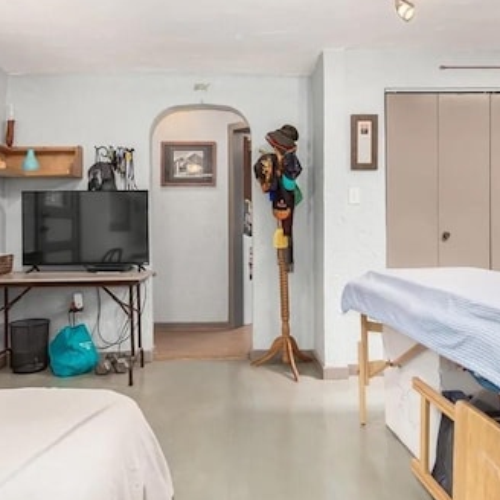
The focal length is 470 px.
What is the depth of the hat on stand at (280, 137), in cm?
358.6
